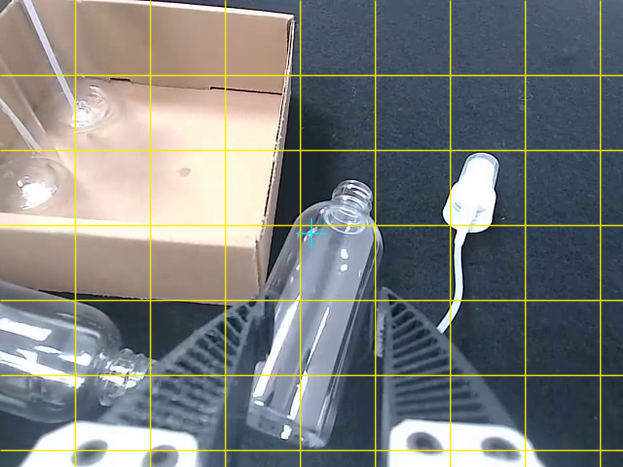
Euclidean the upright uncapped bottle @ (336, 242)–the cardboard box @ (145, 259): 7cm.
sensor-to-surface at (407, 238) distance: 22cm.
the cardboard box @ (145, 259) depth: 16cm.
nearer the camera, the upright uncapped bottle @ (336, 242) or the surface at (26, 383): The surface at (26, 383).
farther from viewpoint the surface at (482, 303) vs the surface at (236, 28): The surface at (236, 28).
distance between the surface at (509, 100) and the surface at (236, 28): 18cm.
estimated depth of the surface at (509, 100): 29cm.
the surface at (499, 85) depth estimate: 30cm.
